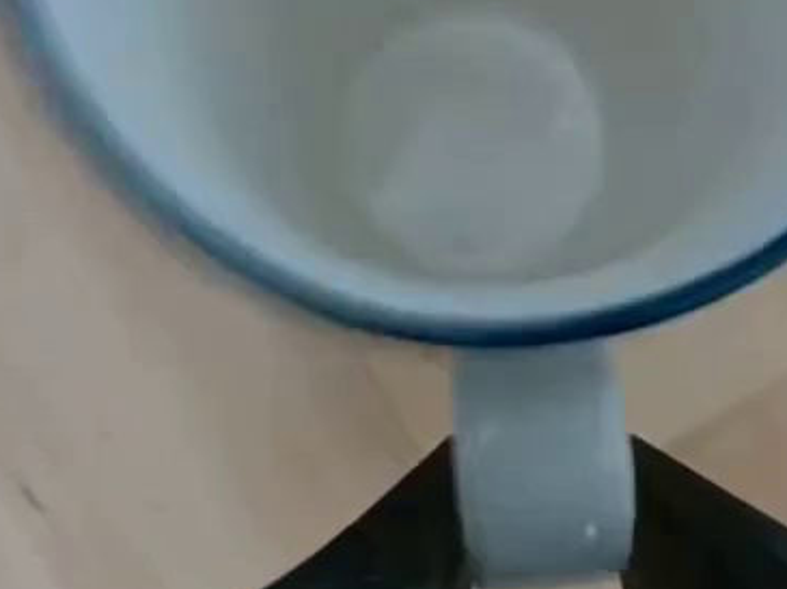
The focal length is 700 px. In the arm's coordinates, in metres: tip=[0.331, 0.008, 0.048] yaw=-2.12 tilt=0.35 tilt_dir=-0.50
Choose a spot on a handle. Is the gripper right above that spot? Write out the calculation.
Handle: at (542, 447)
Where the gripper would land: (549, 458)
Error right in the image ≈ -0.002 m
Error up in the image ≈ 0.006 m
Image right, in the arm's axes = (cos(yaw), sin(yaw)) = (cos(-2.12), sin(-2.12)) = (-0.522, -0.853)
Image up, in the arm's axes = (-sin(yaw), cos(yaw)) = (0.853, -0.522)
Move = error right × image right + error up × image up = -0.002 × (-0.522, -0.853) + 0.006 × (0.853, -0.522) = (0.006, -0.001) m
Goal = tip + move = (0.331, 0.008) + (0.006, -0.001) = (0.337, 0.007) m
Distance to move = √(0.006² + (-0.001)²) = 0.006 m
Lined up (within 0.02 m)? 0.006 < 0.02, so yes
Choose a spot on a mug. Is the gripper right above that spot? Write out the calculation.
Mug: at (499, 145)
Where the gripper would land: (549, 458)
Error right in the image ≈ -0.008 m
Error up in the image ≈ 0.063 m
Image right, in the arm's axes = (cos(yaw), sin(yaw)) = (cos(-2.12), sin(-2.12)) = (-0.522, -0.853)
Image up, in the arm's axes = (-sin(yaw), cos(yaw)) = (0.853, -0.522)
Move = error right × image right + error up × image up = -0.008 × (-0.522, -0.853) + 0.063 × (0.853, -0.522) = (0.058, -0.026) m
Goal = tip + move = (0.331, 0.008) + (0.058, -0.026) = (0.389, -0.018) m
Distance to move = √(0.058² + (-0.026)²) = 0.064 m
Lined up (within 0.02 m)? 0.064 ≥ 0.02, so no
